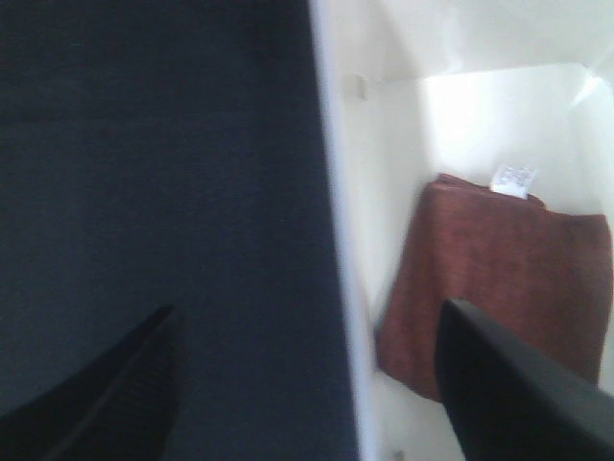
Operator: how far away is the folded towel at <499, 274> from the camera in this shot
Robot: 38.1 centimetres
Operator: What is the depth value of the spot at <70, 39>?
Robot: 46.2 centimetres
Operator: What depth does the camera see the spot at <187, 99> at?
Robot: 44.0 centimetres
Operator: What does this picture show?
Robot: A folded reddish-brown cloth lies in a white bin beside a dark surface, with blurry dark gripper fingers at the bottom edge.
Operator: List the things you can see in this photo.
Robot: A folded brown cloth with a small white tag, a white bin, a dark surface and two blurry dark gripper fingers.
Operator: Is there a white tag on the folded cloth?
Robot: Yes, there is.
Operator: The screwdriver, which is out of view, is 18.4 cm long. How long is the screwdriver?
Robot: 18.4 cm
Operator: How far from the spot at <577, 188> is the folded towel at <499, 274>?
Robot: 9.7 centimetres
